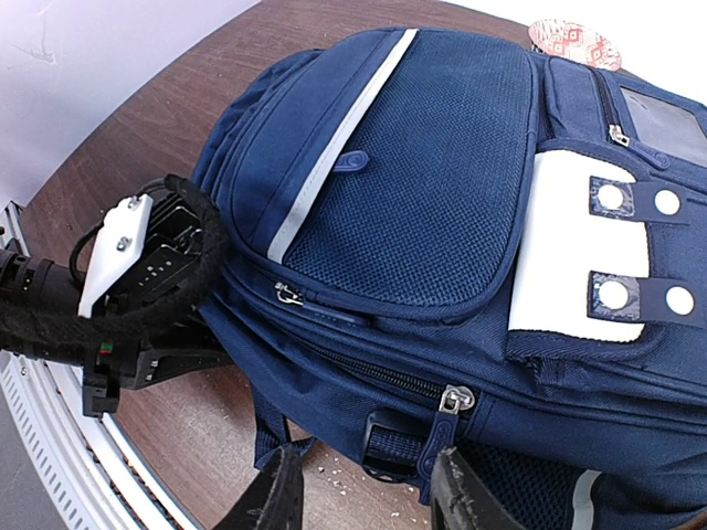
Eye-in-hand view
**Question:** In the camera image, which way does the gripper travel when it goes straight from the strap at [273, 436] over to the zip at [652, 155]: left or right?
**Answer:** right

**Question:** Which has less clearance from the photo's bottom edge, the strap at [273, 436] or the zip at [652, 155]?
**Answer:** the strap

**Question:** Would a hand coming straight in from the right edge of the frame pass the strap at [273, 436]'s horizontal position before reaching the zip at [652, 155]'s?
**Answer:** no

